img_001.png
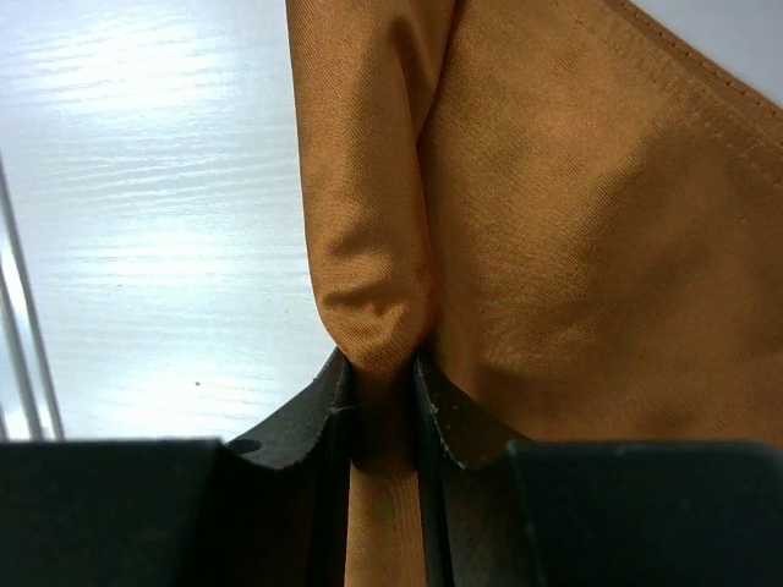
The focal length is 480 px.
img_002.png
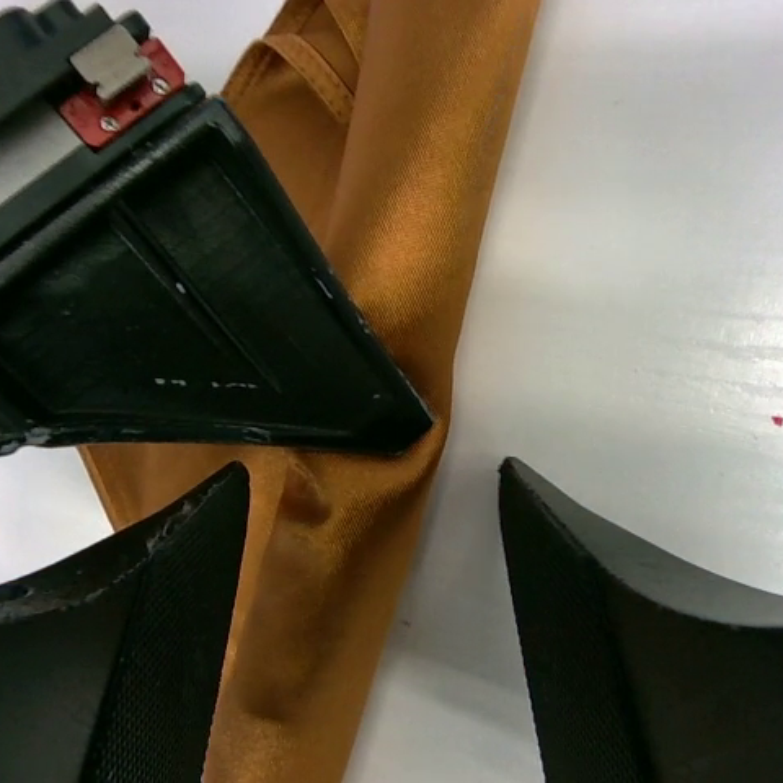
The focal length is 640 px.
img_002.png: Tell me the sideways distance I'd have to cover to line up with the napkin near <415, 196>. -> Right by 0.011 metres
